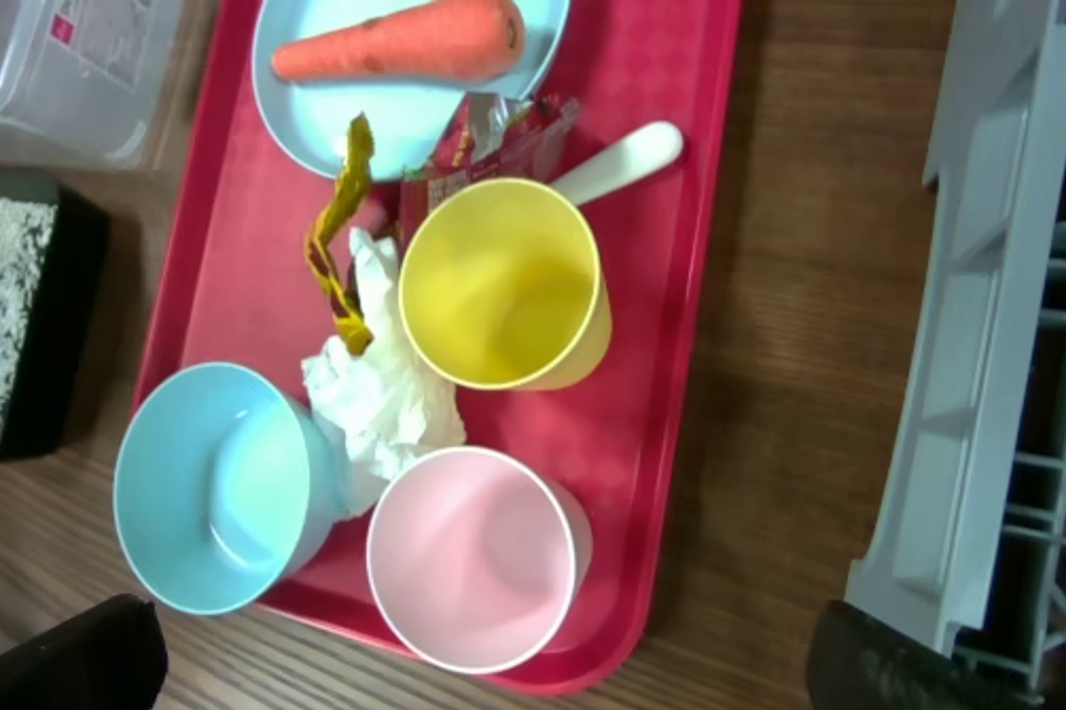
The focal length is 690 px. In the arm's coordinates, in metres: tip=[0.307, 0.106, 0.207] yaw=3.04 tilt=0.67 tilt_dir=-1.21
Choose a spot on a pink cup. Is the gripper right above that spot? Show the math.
Pink cup: at (477, 537)
Spot straight below the gripper: (642, 540)
Gap right in the picture ≈ -0.071 m
Gap up in the picture ≈ 0.000 m
Picture right, in the arm's axes = (cos(yaw), sin(yaw)) = (cos(3.04), sin(3.04)) = (-0.995, 0.101)
Picture up, in the arm's axes = (-sin(yaw), cos(yaw)) = (-0.101, -0.995)
Move = gap right × picture right + gap up × picture up = -0.071 × (-0.995, 0.101) + 0.000 × (-0.101, -0.995) = (0.071, -0.007) m
Target = tip + move = (0.307, 0.106) + (0.071, -0.007) = (0.378, 0.099) m
Length of the move = √(0.071² + (-0.007)²) = 0.071 m
Lined up (within 0.02 m)? 0.071 ≥ 0.02, so no
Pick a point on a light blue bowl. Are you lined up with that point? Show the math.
Light blue bowl: at (223, 475)
Spot straight below the gripper: (642, 540)
Gap right in the picture ≈ -0.227 m
Gap up in the picture ≈ 0.027 m
Picture right, in the arm's axes = (cos(yaw), sin(yaw)) = (cos(3.04), sin(3.04)) = (-0.995, 0.101)
Picture up, in the arm's axes = (-sin(yaw), cos(yaw)) = (-0.101, -0.995)
Move = gap right × picture right + gap up × picture up = -0.227 × (-0.995, 0.101) + 0.027 × (-0.101, -0.995) = (0.223, -0.050) m
Target = tip + move = (0.307, 0.106) + (0.223, -0.050) = (0.530, 0.056) m
Length of the move = √(0.223² + (-0.050)²) = 0.229 m
Lined up (within 0.02 m)? 0.229 ≥ 0.02, so no
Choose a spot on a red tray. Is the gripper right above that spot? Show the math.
Red tray: at (647, 49)
Spot straight below the gripper: (642, 540)
Gap right in the picture ≈ 0.009 m
Gap up in the picture ≈ 0.227 m
Picture right, in the arm's axes = (cos(yaw), sin(yaw)) = (cos(3.04), sin(3.04)) = (-0.995, 0.101)
Picture up, in the arm's axes = (-sin(yaw), cos(yaw)) = (-0.101, -0.995)
Move = gap right × picture right + gap up × picture up = 0.009 × (-0.995, 0.101) + 0.227 × (-0.101, -0.995) = (-0.032, -0.225) m
Target = tip + move = (0.307, 0.106) + (-0.032, -0.225) = (0.275, -0.119) m
Length of the move = √((-0.032)² + (-0.225)²) = 0.227 m
Lined up (within 0.02 m)? 0.227 ≥ 0.02, so no
